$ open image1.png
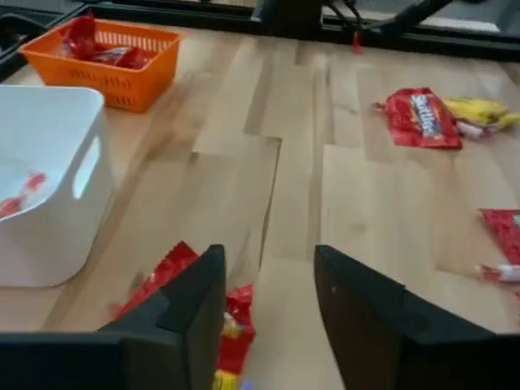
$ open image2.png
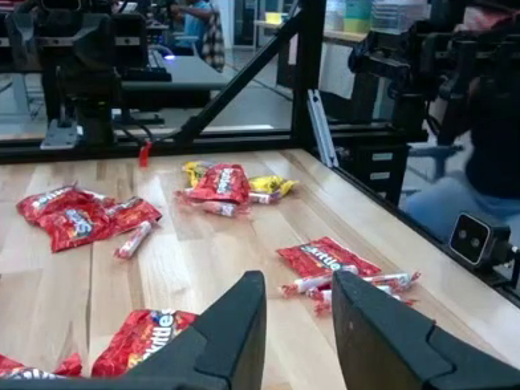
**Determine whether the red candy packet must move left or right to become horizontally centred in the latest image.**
right

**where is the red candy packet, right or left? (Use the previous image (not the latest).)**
right

